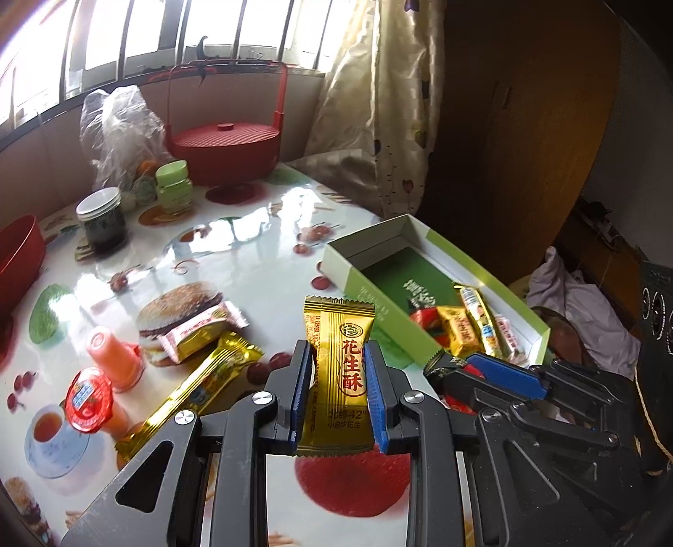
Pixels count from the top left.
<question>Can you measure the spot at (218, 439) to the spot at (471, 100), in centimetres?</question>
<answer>roughly 100.9 cm</answer>
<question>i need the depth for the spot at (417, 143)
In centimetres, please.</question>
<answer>61.6 cm, roughly.</answer>
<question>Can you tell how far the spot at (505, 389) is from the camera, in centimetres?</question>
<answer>I'd say 10.6 cm.</answer>
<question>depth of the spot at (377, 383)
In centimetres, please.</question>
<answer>Depth: 8.9 cm.</answer>
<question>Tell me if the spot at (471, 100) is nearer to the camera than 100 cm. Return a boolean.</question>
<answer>True</answer>
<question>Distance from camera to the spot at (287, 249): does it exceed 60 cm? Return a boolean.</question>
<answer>False</answer>
